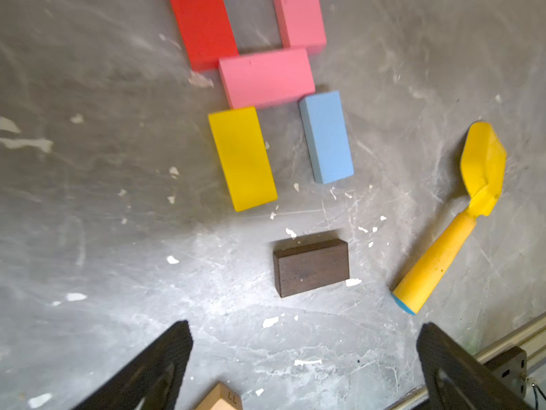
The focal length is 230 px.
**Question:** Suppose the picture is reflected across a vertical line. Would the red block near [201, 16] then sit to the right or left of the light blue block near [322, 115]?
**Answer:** right

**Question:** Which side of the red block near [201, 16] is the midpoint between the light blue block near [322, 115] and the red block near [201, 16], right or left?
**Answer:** right

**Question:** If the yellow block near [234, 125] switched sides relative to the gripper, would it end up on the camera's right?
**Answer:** yes

